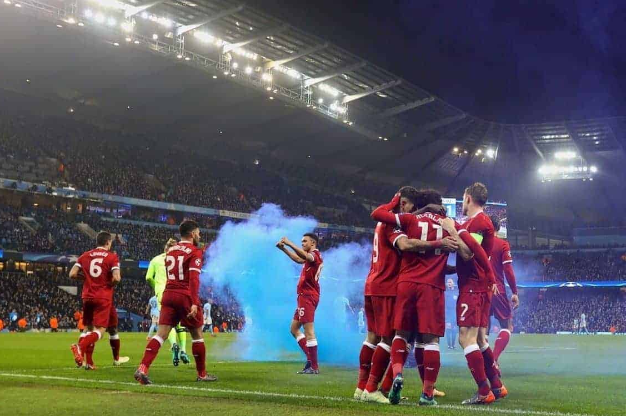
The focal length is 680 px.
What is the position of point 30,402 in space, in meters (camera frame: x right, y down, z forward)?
(-3.19, 2.20, 7.66)

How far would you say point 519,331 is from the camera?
54.5m

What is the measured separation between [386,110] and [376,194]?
14.1 meters

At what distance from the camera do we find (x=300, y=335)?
41.8 ft

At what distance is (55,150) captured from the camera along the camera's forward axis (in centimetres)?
4694

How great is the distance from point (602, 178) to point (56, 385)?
65.6 metres

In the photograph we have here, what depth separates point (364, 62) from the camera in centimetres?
4668

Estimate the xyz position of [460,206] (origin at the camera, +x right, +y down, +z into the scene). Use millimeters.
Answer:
(7436, -70, 34060)

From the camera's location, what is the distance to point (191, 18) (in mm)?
40446

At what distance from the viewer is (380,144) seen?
61.2 meters

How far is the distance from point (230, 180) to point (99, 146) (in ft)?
36.9

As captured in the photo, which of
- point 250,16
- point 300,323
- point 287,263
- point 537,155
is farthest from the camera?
point 537,155

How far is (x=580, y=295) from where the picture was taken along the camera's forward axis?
58.5 meters

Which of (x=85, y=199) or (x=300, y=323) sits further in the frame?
(x=85, y=199)

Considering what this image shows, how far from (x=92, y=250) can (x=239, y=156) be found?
4713 cm

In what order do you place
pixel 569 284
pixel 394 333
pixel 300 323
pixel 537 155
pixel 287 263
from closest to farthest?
pixel 394 333, pixel 300 323, pixel 287 263, pixel 569 284, pixel 537 155

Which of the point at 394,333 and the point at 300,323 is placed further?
the point at 300,323

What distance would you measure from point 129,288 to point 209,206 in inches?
420

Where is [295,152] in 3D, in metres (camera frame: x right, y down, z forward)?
(-1.56, -5.05, 61.14)

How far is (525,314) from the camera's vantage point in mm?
58003

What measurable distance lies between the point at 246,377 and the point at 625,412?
231 inches

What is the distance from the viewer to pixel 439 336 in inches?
306

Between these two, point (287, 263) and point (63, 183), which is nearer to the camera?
point (287, 263)
